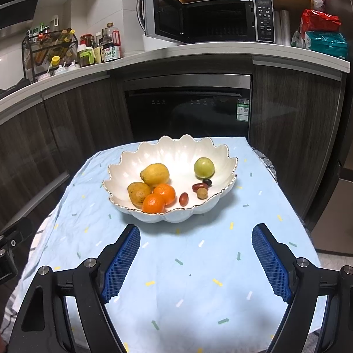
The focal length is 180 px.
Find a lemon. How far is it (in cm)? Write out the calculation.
Pixel: (154, 173)
Endpoints: (142, 180), (168, 170)
Span in the image = sqrt((168 - 142)^2 + (180 - 170)^2) = 28 px
True span ≈ 6.0 cm
Distance from the camera = focal length * true span / span in the image = 180 * 6.0 / 28 = 38.6 cm
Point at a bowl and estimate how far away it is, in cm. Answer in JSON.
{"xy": [175, 151], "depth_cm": 47.5}
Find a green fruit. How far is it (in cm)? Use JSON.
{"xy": [204, 166], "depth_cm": 39.9}
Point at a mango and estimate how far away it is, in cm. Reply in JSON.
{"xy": [138, 193], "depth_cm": 33.6}
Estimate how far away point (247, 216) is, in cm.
32.3
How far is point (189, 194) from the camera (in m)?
0.380
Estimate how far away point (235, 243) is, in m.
0.277
